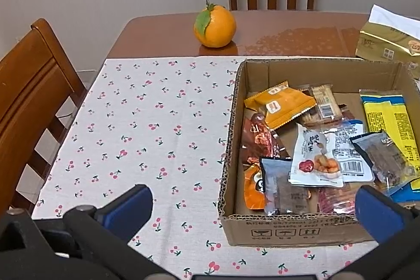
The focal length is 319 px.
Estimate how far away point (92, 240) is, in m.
0.071
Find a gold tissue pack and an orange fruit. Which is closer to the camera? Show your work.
Gold tissue pack: at (395, 43), depth ≈ 49.8 cm
Orange fruit: at (215, 29), depth ≈ 54.9 cm
Comparison: 49.8 < 54.9
Closer to the camera: gold tissue pack
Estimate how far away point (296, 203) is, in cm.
32.0
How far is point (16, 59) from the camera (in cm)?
41.8
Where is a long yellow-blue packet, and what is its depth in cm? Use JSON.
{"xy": [392, 129], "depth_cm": 39.4}
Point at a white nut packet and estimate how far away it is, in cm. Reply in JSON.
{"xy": [316, 156], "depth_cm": 35.4}
